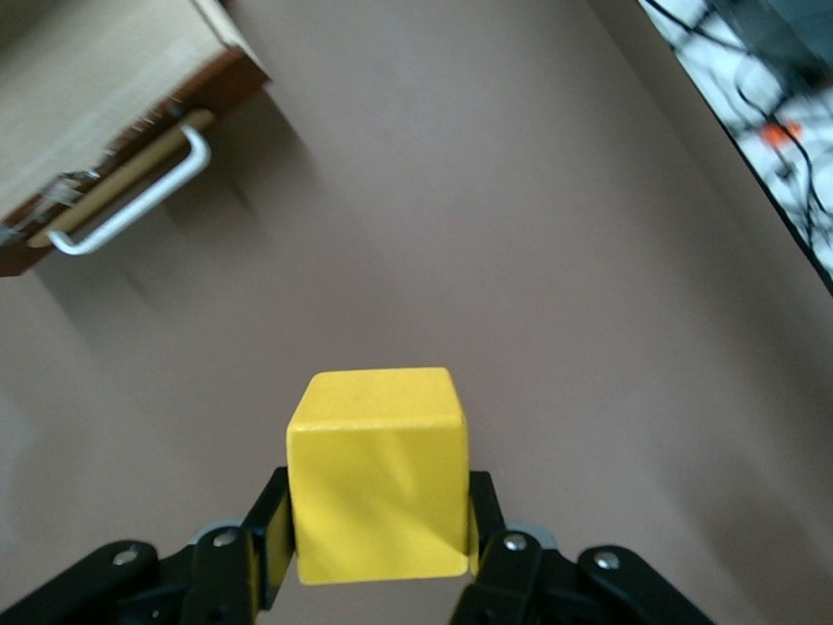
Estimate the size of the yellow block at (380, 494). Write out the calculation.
Real span ≈ 6.9 cm
Edge pixels: (373, 369), (385, 579)
Span in pixels = √((385 − 373)² + (579 − 369)²) = 210 px
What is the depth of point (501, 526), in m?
0.121
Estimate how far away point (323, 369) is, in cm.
59.9
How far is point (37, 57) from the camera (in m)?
0.464
